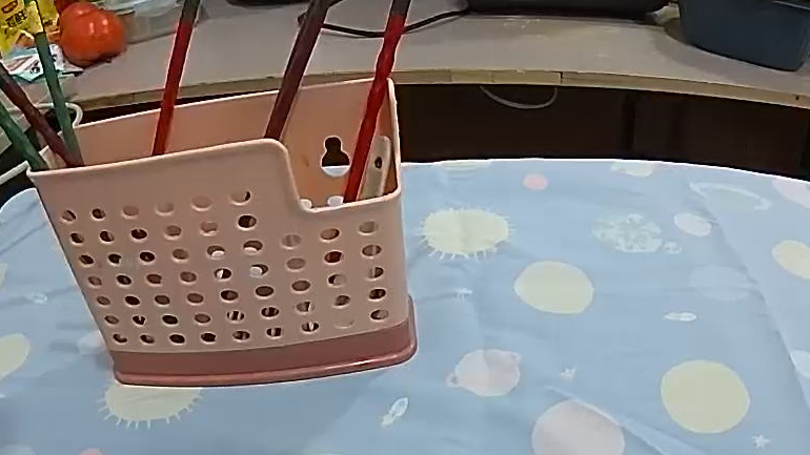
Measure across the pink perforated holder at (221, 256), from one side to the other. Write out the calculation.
Actual size ≈ 15.9 cm
Edges: (208, 101), (248, 382)
Size in pixels = √((248 − 208)² + (382 − 101)²) = 284 px
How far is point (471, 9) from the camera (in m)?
0.797
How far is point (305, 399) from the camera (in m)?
0.355
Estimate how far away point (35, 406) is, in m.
0.372
